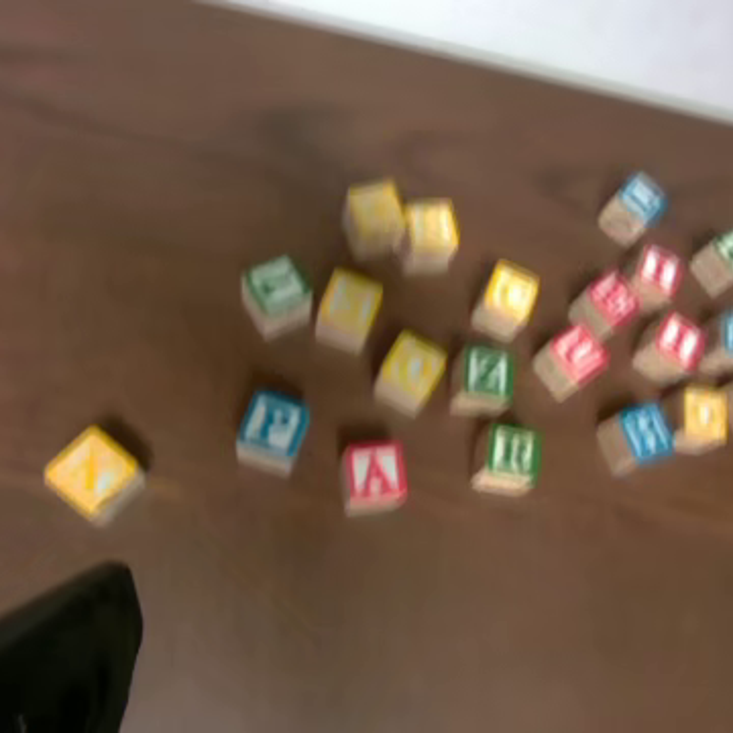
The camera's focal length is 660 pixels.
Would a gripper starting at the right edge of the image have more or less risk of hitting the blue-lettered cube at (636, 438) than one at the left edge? more
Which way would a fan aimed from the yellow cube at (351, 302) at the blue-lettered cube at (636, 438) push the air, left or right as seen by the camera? right
